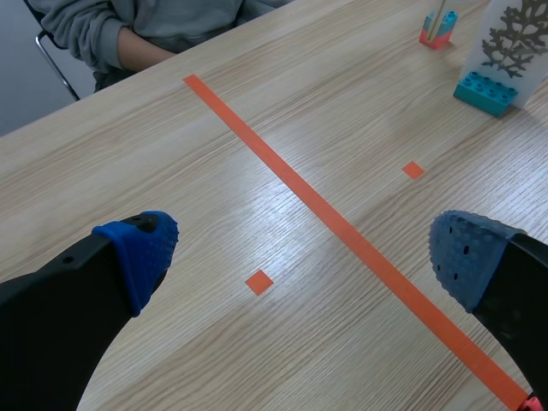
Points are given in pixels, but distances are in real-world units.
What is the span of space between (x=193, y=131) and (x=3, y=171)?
0.816ft

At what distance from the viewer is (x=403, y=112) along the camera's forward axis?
1.427ft

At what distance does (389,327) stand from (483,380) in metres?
0.080

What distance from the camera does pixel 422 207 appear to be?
356mm

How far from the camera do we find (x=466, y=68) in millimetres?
440

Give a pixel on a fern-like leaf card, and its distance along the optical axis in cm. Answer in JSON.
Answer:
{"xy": [515, 38], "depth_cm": 37.6}

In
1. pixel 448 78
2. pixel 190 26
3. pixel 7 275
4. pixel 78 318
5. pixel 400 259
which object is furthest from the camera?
pixel 190 26

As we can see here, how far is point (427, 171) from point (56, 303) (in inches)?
15.22

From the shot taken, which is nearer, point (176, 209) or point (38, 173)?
point (176, 209)

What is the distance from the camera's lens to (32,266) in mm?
351

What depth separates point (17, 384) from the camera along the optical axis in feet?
0.202

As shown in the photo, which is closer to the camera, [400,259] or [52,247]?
[400,259]

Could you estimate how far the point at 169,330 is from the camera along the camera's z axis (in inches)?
12.05

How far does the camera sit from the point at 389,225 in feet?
1.140

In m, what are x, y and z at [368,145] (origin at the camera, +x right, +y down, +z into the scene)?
(0.111, -0.081, 0.408)

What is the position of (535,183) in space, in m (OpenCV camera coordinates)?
(0.282, -0.031, 0.362)

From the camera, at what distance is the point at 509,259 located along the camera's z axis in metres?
0.082

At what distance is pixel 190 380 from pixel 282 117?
1.058 ft
